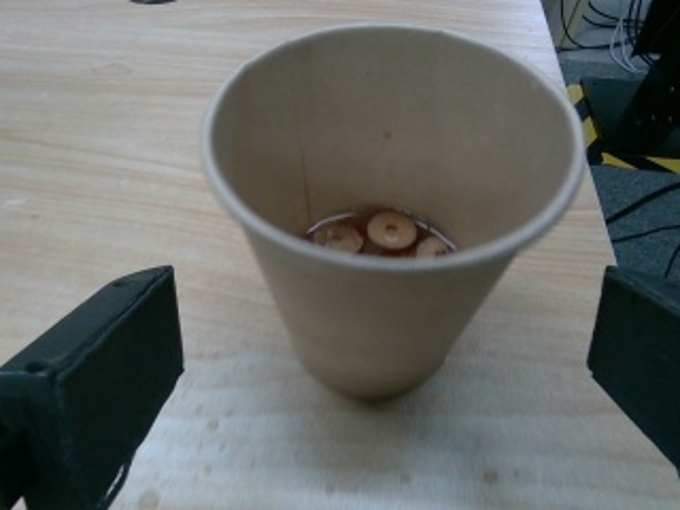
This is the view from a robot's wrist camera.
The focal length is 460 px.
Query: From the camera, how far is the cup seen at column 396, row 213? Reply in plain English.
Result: The range from the camera to the cup seen at column 396, row 213 is 15.2 cm.
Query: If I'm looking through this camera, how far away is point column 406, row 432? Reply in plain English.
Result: Relative to the camera, point column 406, row 432 sits at a depth of 13.5 cm.
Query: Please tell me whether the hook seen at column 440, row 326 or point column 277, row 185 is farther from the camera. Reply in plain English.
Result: This image doesn't seem to have a hook in it.
